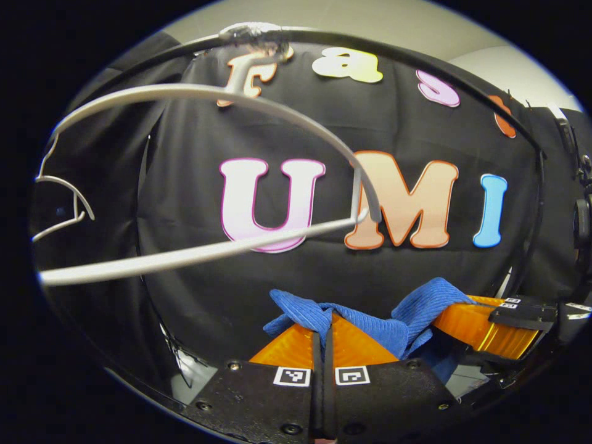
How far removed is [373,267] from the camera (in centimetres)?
52.9

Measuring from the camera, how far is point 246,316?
0.617 meters

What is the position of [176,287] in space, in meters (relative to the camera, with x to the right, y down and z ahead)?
(-0.470, 0.274, 0.617)

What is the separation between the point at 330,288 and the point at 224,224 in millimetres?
398

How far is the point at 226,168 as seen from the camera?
0.587 metres

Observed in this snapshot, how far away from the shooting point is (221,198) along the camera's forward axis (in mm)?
599

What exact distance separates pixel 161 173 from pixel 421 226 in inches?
34.66

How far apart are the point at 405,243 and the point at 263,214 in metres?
0.431

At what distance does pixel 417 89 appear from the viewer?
0.419 metres

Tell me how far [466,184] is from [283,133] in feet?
1.991

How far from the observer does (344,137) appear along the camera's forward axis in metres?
0.504

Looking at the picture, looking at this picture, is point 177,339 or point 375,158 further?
point 177,339

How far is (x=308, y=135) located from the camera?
21.39 inches

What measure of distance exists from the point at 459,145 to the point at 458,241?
1.190ft

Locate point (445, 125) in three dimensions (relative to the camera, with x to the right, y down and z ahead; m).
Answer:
(0.474, -0.371, 0.431)

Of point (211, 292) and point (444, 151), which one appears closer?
point (444, 151)

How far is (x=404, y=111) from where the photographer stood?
17.55 inches

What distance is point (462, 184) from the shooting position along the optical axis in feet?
1.445

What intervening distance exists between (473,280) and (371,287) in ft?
1.186

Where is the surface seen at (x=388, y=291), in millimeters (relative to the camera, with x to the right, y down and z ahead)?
(283, 251, 531)
